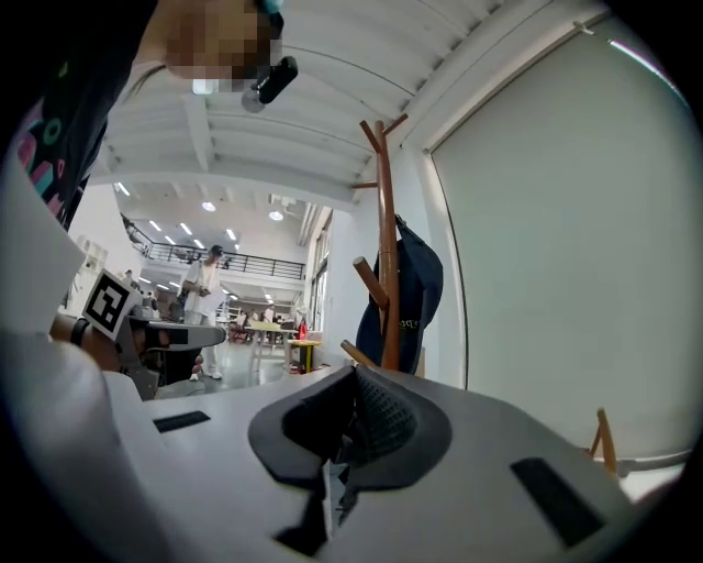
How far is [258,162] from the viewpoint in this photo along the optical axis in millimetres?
1751

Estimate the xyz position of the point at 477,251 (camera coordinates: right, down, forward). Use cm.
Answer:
(73.7, -19.0, 85.5)

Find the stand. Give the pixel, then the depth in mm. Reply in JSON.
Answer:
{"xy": [388, 254], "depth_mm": 284}

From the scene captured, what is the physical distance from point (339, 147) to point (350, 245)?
1257 millimetres

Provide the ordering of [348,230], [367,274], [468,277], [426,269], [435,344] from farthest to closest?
[348,230] → [468,277] → [435,344] → [426,269] → [367,274]

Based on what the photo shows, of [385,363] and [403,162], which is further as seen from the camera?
[403,162]

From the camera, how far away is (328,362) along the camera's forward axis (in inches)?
79.55

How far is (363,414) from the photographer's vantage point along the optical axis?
0.292ft

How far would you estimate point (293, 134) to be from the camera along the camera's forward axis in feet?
4.775

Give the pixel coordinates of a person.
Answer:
[202, 291]

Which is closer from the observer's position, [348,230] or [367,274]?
[367,274]

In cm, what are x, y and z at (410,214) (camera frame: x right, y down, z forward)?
(40.8, -49.5, 112.6)

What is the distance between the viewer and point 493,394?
61.1 centimetres

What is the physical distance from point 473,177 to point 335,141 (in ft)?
5.069

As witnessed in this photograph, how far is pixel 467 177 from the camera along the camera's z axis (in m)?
0.928

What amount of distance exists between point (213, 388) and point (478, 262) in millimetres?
2383

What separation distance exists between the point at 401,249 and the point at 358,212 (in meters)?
2.067

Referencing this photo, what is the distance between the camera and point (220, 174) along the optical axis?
5.120 ft

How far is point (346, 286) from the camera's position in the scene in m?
2.196
